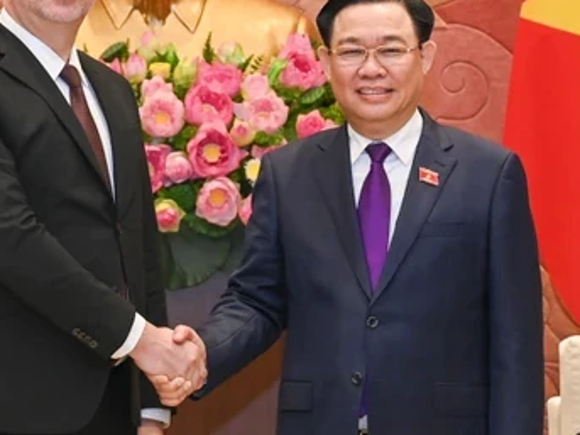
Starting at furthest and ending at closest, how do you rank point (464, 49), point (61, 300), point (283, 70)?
1. point (464, 49)
2. point (283, 70)
3. point (61, 300)

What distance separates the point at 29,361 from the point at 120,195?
312 millimetres

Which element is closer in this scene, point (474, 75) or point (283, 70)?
point (283, 70)

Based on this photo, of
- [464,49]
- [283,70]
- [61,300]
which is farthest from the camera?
[464,49]

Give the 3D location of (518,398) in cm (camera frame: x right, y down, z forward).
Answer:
(34, 27, 227)

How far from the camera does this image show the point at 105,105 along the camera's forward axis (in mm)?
2481

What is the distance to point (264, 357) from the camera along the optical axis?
3561 mm

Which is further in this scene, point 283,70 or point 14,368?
point 283,70

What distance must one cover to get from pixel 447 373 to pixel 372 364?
115mm

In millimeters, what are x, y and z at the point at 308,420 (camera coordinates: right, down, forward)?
(28, 307, 2314)

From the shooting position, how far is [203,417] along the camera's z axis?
352cm

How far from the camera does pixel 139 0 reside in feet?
12.4

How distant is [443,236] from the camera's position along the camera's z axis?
2.30m

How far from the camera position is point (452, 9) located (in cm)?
418

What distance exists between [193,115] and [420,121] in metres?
0.93

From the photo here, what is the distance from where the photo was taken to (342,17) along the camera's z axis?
2.39 metres

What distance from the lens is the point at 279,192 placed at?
8.02 ft

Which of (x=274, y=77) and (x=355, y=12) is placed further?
(x=274, y=77)

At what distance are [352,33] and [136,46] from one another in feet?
4.61

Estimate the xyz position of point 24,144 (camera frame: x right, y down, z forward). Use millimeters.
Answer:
(-410, -112, 2314)

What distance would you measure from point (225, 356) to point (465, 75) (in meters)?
1.96

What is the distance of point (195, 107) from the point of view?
3.26m

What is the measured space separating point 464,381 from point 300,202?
1.25 feet
